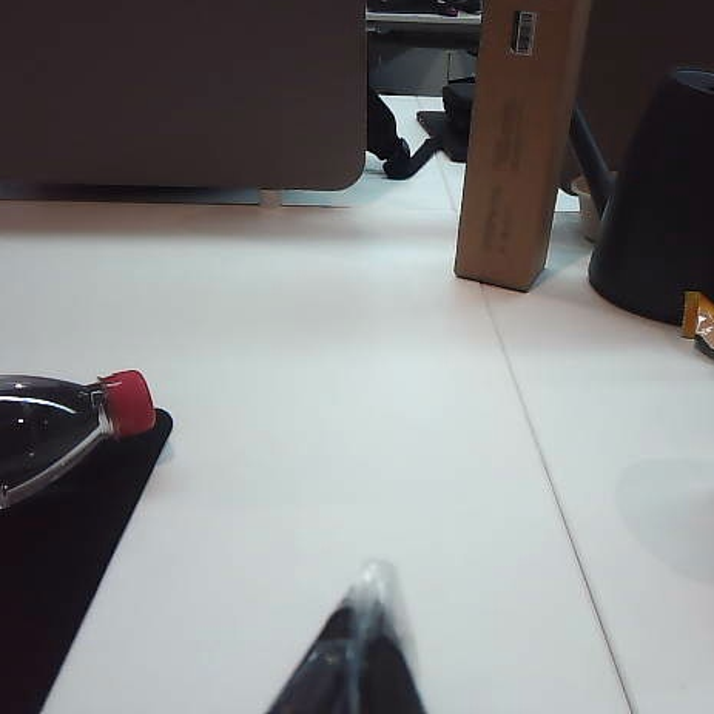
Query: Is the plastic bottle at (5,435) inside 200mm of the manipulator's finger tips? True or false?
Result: false
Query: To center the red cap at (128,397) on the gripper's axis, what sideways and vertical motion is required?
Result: left 141mm / down 121mm
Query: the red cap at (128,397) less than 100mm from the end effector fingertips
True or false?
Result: false
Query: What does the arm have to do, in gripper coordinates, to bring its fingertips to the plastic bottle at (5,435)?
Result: left 182mm / down 117mm / forward 179mm
